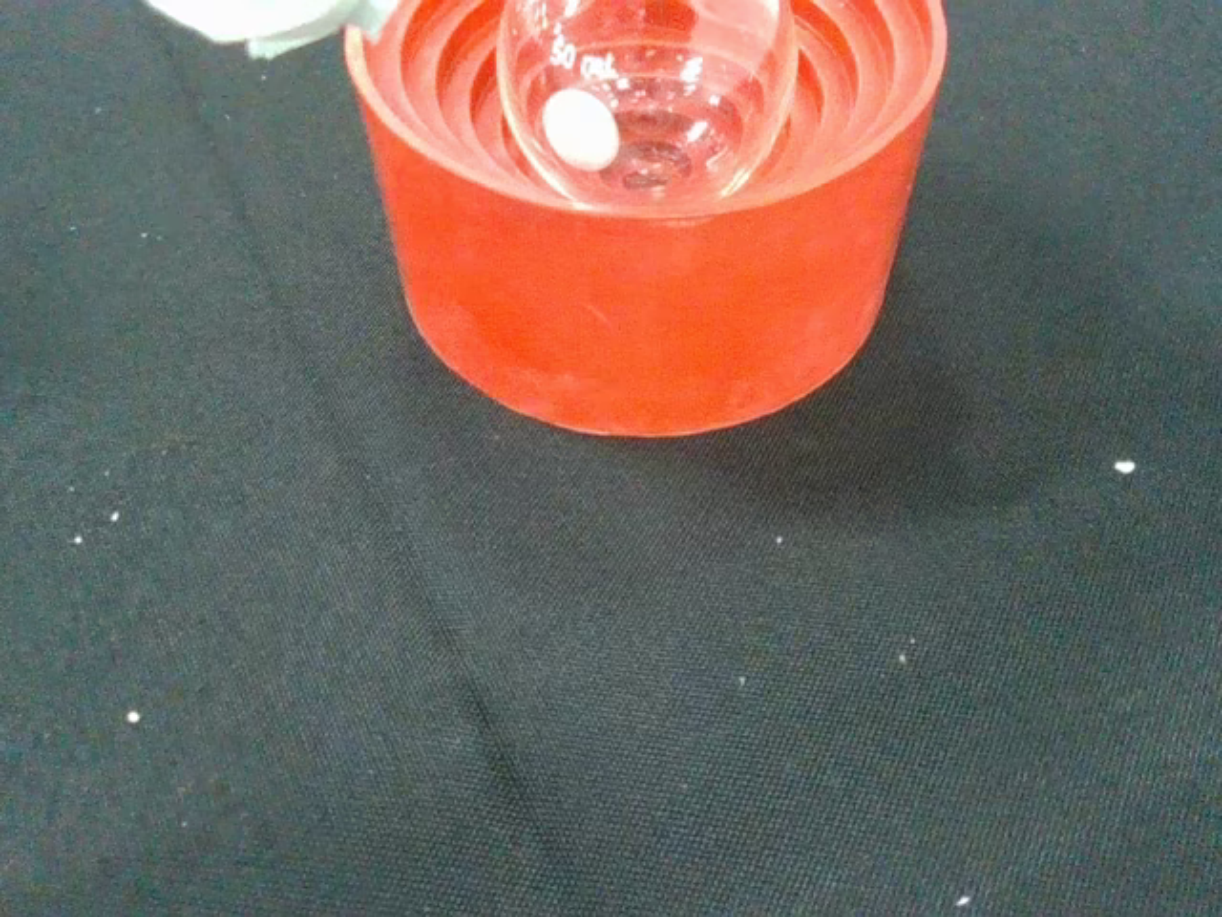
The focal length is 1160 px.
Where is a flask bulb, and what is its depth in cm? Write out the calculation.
Location: (652, 86)
Edge pixels: (503, 106), (791, 106)
Apparent size = 791 - 503 = 288 px
Physical size ≈ 4.7 cm
Depth = focal length * physical size / apparent size = 1160 * 4.7 / 288 = 18.9 cm
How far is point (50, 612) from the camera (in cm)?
17.9
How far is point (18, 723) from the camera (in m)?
0.169
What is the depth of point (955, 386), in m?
0.204
